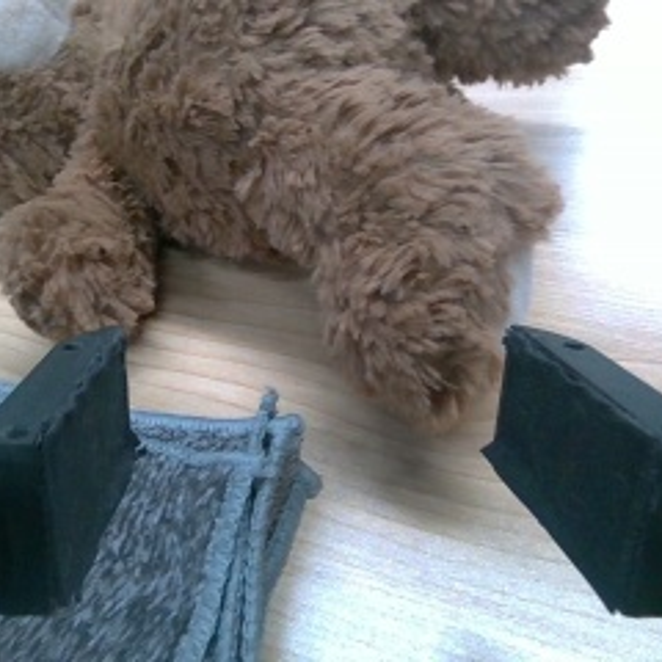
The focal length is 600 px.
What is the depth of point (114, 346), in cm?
9.6
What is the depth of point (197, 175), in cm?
21.5
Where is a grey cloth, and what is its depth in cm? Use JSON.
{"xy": [194, 550], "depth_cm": 14.1}
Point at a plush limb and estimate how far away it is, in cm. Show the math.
Pixel: (73, 238)
Edge pixels: (33, 199), (134, 327)
Size in the image = sqrt((134 - 33)**2 + (327 - 199)**2) = 163 px
Actual size ~ 5.7 cm
Distance = focal length * actual size / size in the image = 600 * 5.7 / 163 = 21.0 cm
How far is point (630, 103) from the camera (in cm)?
29.2
